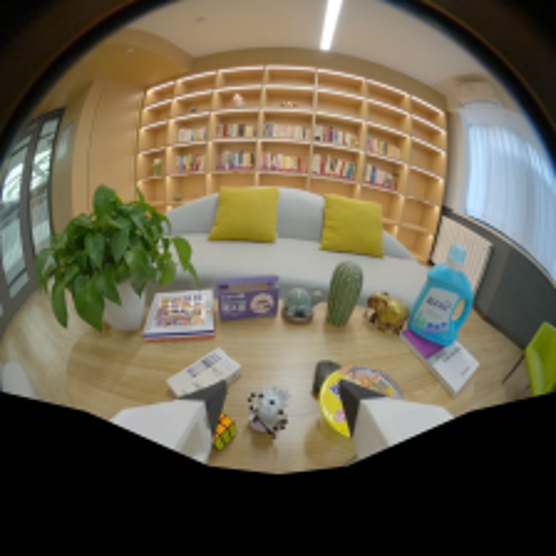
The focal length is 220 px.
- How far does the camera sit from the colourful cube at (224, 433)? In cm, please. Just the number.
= 25.7
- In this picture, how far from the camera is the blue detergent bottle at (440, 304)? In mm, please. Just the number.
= 438
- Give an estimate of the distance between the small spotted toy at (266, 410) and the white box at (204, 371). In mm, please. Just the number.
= 177
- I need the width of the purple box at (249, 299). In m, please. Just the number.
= 0.148
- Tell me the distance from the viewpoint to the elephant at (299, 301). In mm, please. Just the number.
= 559
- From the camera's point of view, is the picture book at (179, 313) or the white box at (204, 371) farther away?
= picture book
